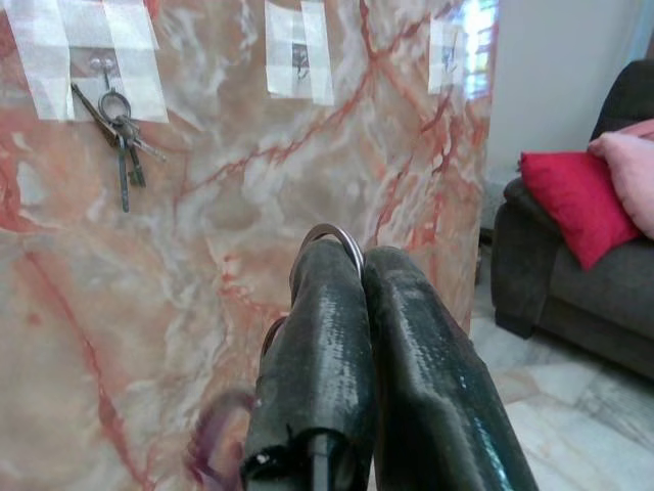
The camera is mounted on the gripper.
Input: Quick check: how far is the point at [78, 170] from the point at [101, 243]? Use centimetres. Number only.
Output: 6.7
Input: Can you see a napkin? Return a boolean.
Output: false
